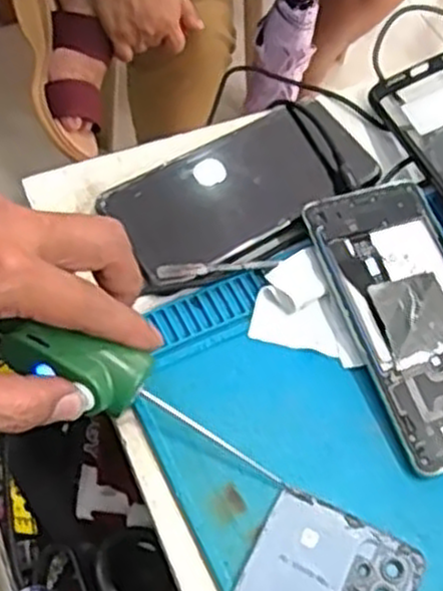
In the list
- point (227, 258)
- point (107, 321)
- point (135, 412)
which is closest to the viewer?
point (107, 321)

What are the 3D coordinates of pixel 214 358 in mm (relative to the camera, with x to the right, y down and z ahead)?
(-3, 32, 406)

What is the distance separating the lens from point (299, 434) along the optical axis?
0.39m

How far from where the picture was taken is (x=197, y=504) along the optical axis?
0.37 meters

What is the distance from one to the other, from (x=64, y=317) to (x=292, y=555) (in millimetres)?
147

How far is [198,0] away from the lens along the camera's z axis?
35.08 inches

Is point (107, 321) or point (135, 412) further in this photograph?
point (135, 412)

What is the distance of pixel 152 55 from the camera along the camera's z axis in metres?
0.93

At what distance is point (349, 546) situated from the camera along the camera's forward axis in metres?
0.36

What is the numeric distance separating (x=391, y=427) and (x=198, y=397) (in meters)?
0.10

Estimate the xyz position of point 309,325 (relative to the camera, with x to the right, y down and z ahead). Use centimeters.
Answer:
(4.7, 1.6, 41.4)

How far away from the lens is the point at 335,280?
0.42 meters

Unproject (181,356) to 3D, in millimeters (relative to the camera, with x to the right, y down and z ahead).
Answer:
(-20, 31, 402)

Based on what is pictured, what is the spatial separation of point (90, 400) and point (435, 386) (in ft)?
0.56

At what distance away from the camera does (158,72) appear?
37.44 inches

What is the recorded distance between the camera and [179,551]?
0.36 m

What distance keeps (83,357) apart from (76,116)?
1.786 ft

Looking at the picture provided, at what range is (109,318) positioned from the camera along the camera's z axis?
1.144 feet

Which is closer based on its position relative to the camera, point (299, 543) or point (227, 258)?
point (299, 543)

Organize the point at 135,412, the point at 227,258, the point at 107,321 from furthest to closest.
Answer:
the point at 227,258 > the point at 135,412 > the point at 107,321

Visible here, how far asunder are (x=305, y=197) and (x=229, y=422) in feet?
0.46

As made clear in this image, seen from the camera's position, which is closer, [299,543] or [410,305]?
[299,543]

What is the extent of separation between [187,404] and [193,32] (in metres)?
0.64
